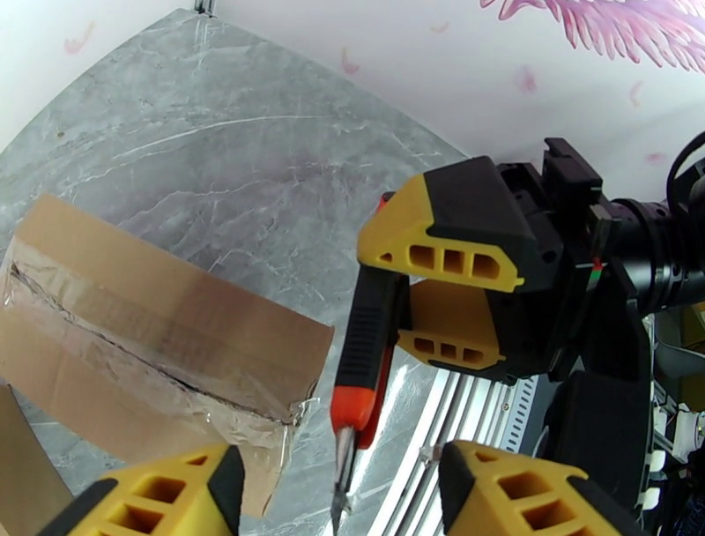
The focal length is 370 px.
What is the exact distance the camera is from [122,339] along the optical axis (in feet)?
0.589

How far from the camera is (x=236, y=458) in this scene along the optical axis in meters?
0.087

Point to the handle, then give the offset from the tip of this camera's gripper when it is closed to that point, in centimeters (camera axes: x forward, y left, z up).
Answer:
(366,353), offset (3.1, -0.5, 2.3)

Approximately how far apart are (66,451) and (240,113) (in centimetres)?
48.7

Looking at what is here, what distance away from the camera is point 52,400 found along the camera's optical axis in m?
0.161

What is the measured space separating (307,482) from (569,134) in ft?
2.183

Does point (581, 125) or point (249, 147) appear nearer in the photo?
point (249, 147)

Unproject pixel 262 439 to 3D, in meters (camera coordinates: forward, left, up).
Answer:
(0.190, 0.046, -0.092)

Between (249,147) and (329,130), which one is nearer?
(249,147)

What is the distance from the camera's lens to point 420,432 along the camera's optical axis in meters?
0.402

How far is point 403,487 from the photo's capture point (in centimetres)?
37.2

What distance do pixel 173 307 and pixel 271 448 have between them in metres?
0.098

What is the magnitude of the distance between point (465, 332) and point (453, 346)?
0.011 metres

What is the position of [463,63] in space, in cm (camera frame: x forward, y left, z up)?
(52.1, -20.2, 35.5)

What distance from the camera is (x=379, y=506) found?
0.356 metres

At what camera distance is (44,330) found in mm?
165

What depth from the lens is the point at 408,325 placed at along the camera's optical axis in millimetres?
166

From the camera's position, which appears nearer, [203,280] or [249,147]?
[203,280]
